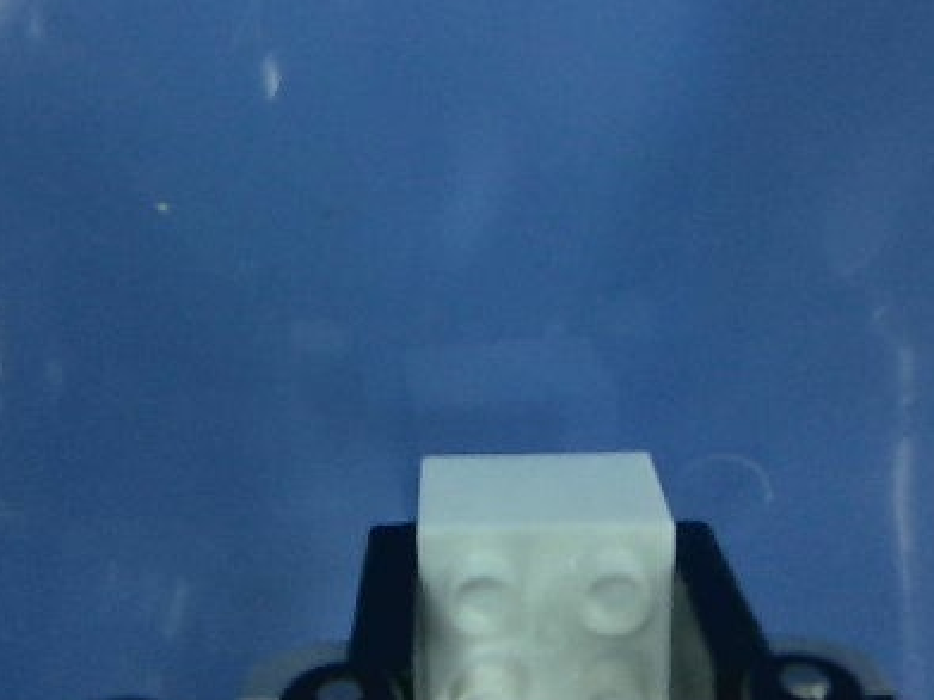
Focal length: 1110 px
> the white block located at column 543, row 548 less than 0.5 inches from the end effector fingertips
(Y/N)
N
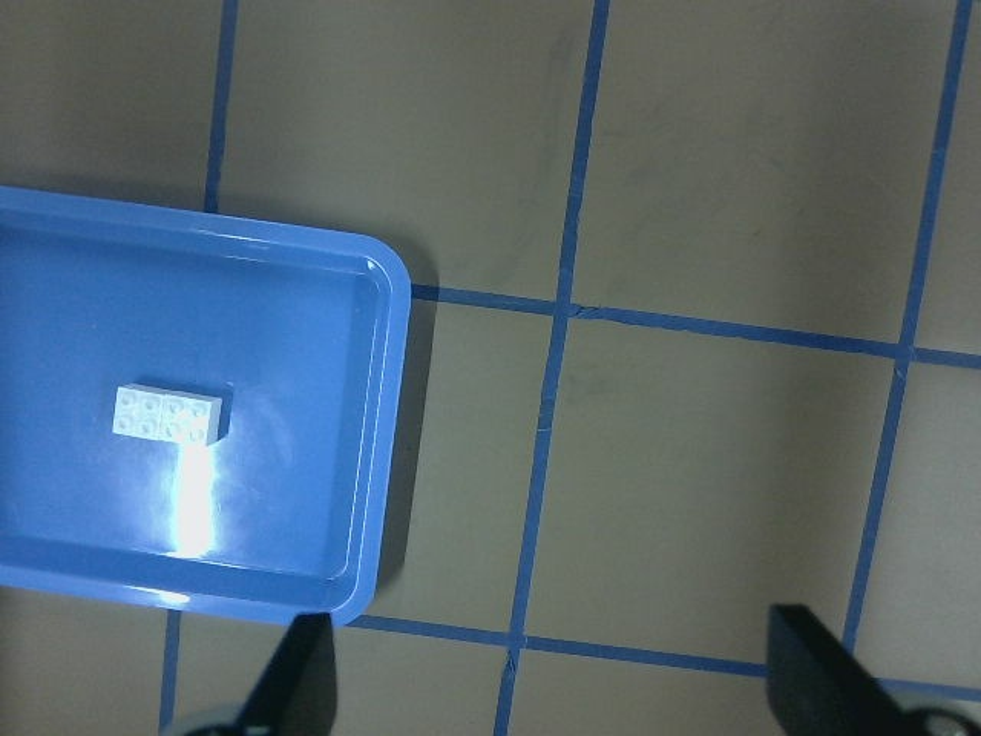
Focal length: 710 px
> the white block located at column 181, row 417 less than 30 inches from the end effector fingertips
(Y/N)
Y
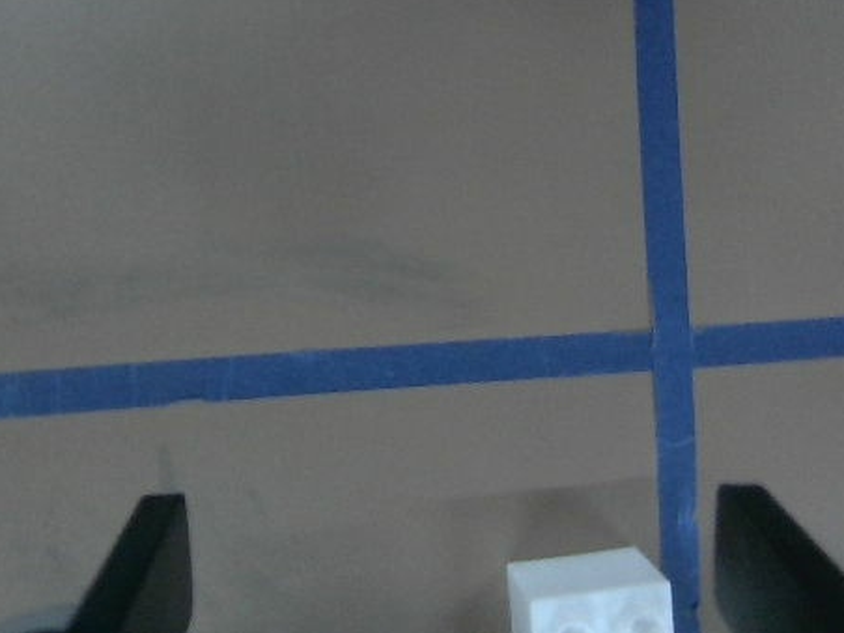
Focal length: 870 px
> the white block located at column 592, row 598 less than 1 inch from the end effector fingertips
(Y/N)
N
